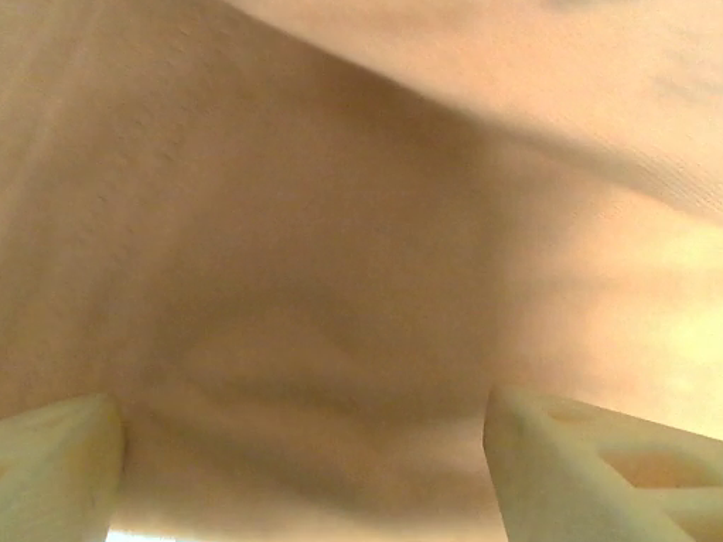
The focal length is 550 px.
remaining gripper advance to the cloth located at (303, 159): 0.021m.
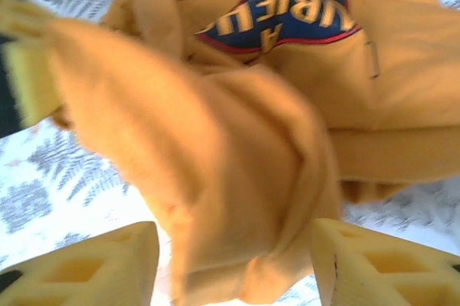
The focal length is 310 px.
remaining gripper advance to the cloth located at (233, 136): 0.031m.
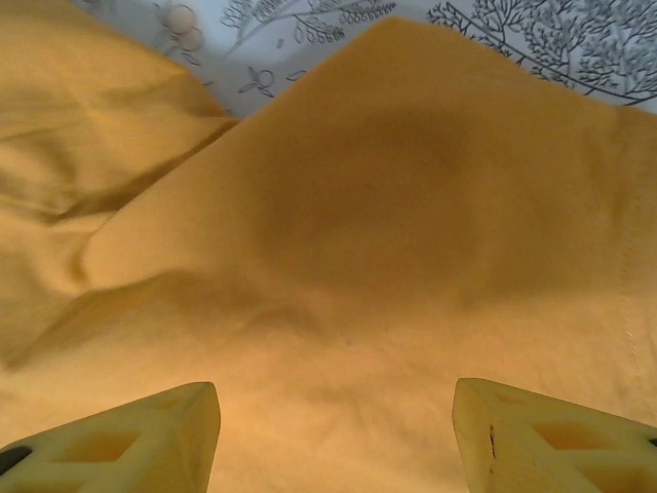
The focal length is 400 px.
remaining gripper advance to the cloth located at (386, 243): 0.044m.
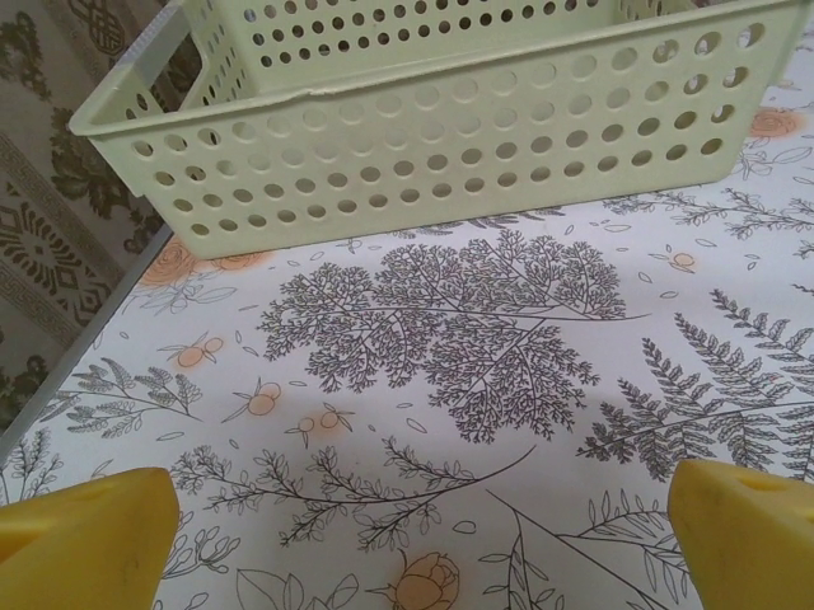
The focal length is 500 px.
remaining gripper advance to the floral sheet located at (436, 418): 0.074m.
